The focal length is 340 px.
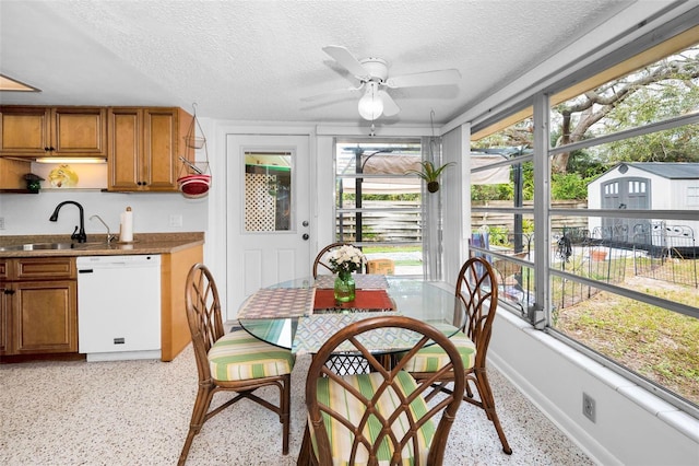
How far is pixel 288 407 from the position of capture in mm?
1818

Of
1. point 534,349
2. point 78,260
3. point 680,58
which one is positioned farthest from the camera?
point 78,260

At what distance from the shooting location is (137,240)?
11.4 feet

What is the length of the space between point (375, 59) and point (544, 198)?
4.78 ft

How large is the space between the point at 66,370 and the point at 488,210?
385cm

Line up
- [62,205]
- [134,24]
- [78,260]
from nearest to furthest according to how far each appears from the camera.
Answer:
[134,24] → [78,260] → [62,205]

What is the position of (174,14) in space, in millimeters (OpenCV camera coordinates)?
(-904, -1123, 1761)

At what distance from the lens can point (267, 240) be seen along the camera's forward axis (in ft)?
12.7

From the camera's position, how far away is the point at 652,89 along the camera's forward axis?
1647 mm

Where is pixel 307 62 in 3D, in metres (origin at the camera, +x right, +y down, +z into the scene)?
(-0.29, -1.15, 2.32)

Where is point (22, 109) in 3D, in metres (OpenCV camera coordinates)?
(-2.97, -1.12, 3.10)

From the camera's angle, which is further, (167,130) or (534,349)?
(167,130)

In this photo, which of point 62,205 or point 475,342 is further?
point 62,205

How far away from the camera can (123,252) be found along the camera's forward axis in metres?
2.79

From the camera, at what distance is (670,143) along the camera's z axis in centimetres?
156

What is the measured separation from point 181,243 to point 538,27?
321cm

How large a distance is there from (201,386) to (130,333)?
61.4 inches

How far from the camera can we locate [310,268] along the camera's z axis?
3.85m

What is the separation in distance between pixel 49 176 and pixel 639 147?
186 inches

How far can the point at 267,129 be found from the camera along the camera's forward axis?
3.80m

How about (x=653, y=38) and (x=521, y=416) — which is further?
(x=521, y=416)

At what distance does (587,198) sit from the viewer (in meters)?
2.05

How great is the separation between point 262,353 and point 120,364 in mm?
1858
